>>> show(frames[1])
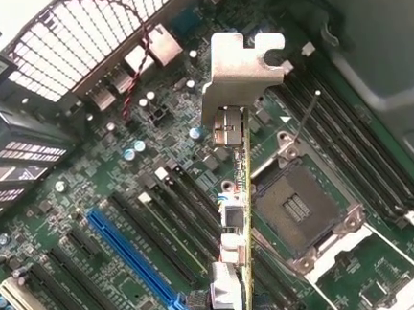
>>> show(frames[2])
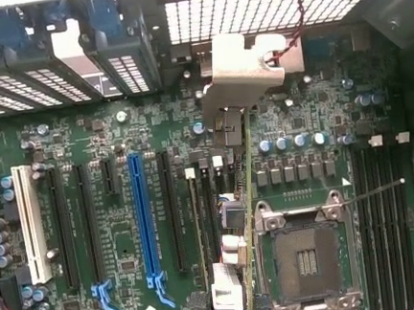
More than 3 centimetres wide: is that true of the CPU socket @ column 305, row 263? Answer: Yes.
